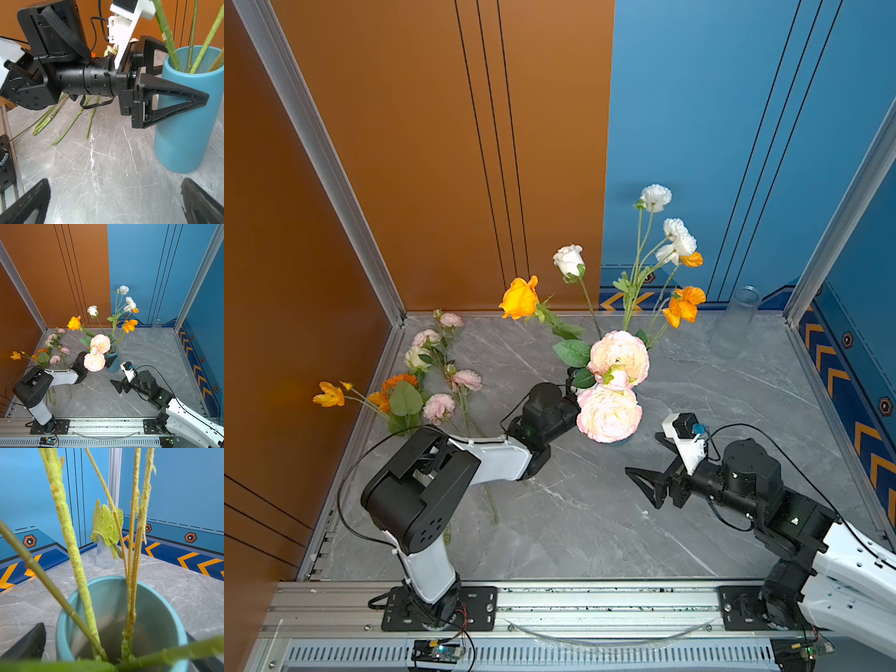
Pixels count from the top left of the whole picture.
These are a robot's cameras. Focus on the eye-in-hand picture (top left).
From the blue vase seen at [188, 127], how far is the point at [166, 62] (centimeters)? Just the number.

9.1

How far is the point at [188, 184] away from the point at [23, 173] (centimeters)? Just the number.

41.0

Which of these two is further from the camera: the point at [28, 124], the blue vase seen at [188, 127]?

point at [28, 124]

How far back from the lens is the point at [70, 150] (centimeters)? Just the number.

37.6

